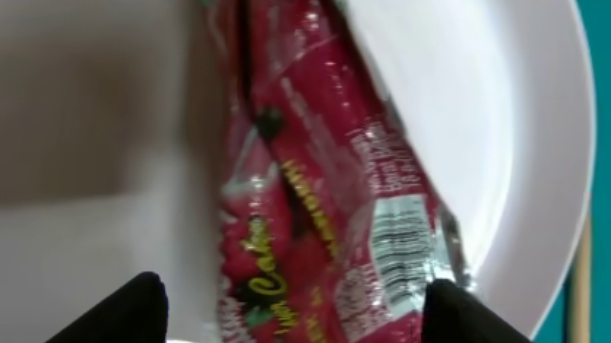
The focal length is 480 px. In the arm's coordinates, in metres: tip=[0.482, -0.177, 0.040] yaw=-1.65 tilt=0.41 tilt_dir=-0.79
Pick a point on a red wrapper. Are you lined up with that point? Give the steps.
Red wrapper: pixel (332, 244)
Spot straight below the gripper: (285, 286)
Offset right in the picture ≈ 0.009 m
Offset up in the picture ≈ 0.011 m
Picture right, in the arm's axes = (cos(yaw), sin(yaw)) = (cos(-1.65), sin(-1.65)) = (-0.079, -0.997)
Picture up, in the arm's axes = (-sin(yaw), cos(yaw)) = (0.997, -0.079)
Move = offset right * picture right + offset up * picture up = 0.009 * (-0.079, -0.997) + 0.011 * (0.997, -0.079) = (0.010, -0.010) m
Target = tip + move = (0.482, -0.177) + (0.010, -0.010) = (0.492, -0.187) m
Length of the move = sqrt(0.010^2 + (-0.010)^2) = 0.014 m
Lined up (within 0.02 m)? 0.014 < 0.02, so yes
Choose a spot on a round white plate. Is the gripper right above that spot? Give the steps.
Round white plate: pixel (24, 83)
Spot straight below the gripper: (285, 286)
Offset right in the picture ≈ -0.053 m
Offset up in the picture ≈ 0.042 m
Picture right, in the arm's axes = (cos(yaw), sin(yaw)) = (cos(-1.65), sin(-1.65)) = (-0.079, -0.997)
Picture up, in the arm's axes = (-sin(yaw), cos(yaw)) = (0.997, -0.079)
Move = offset right * picture right + offset up * picture up = -0.053 * (-0.079, -0.997) + 0.042 * (0.997, -0.079) = (0.046, 0.050) m
Target = tip + move = (0.482, -0.177) + (0.046, 0.050) = (0.528, -0.127) m
Length of the move = sqrt(0.046^2 + 0.050^2) = 0.068 m
Lined up (within 0.02 m)? 0.068 >= 0.02, so no
